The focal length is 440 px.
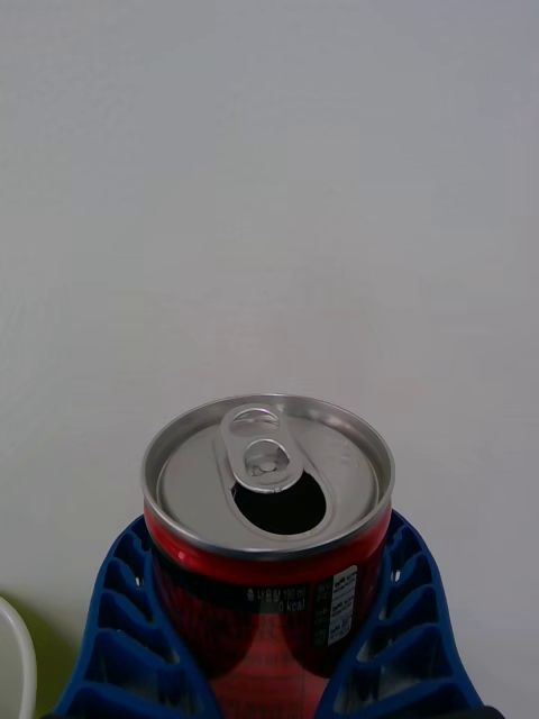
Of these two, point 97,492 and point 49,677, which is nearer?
point 97,492

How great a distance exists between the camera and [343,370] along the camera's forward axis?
0.187m

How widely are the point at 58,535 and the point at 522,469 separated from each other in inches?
9.53

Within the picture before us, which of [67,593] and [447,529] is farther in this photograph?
[67,593]

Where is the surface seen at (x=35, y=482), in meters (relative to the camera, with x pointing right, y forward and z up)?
(-0.121, 0.231, -0.063)

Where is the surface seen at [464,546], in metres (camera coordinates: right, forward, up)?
(0.097, 0.214, -0.090)

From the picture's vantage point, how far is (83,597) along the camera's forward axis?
0.271 metres

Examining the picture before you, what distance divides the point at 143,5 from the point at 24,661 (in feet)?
1.013

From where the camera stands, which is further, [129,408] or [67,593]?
[67,593]

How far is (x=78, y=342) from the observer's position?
0.635ft

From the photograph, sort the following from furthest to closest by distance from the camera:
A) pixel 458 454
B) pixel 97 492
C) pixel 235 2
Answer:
pixel 97 492, pixel 458 454, pixel 235 2

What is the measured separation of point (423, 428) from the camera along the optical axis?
0.628ft

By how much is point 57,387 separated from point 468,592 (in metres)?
0.231

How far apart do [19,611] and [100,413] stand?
17.4 cm

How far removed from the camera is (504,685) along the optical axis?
0.258 m

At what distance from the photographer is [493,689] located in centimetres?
26.1

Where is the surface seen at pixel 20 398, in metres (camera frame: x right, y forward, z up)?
(-0.116, 0.208, -0.017)

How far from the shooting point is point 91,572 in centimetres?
25.9

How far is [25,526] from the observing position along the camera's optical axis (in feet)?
0.812

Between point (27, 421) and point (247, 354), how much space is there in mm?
116

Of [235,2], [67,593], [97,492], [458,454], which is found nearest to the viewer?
[235,2]

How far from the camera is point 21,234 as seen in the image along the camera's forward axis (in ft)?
0.600
